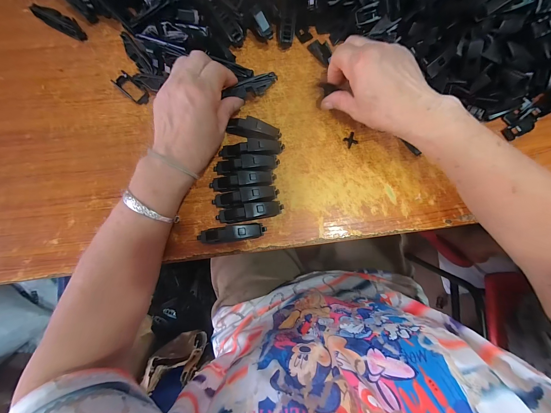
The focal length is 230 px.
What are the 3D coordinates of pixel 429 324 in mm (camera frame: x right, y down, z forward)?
(153, 117, 230)

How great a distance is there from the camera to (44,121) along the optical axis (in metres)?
0.305

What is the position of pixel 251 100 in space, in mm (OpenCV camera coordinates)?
(-34, -147, 321)

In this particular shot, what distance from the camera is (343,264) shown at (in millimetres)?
461

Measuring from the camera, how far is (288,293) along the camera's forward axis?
1.296 feet

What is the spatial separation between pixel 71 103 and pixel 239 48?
0.242 meters

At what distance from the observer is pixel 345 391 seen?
0.187 m

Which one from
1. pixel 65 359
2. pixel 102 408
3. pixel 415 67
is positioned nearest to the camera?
pixel 102 408

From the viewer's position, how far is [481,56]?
0.933 feet

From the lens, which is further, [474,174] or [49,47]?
[49,47]

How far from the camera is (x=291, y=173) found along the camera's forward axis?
306 millimetres

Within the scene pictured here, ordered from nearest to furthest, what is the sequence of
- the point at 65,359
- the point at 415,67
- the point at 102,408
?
the point at 102,408 → the point at 65,359 → the point at 415,67

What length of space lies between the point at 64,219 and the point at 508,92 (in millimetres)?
575

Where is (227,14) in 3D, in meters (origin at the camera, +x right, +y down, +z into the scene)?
(-0.063, -0.255, 0.307)

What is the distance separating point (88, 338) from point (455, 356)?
31.1cm

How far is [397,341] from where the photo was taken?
0.678 feet

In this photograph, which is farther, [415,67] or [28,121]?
[28,121]

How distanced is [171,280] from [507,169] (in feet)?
2.746

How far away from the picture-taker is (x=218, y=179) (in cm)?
29.2

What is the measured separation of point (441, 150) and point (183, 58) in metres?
0.285

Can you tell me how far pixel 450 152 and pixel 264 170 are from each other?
193 mm

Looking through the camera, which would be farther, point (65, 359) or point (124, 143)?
point (124, 143)

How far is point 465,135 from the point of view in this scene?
8.33 inches
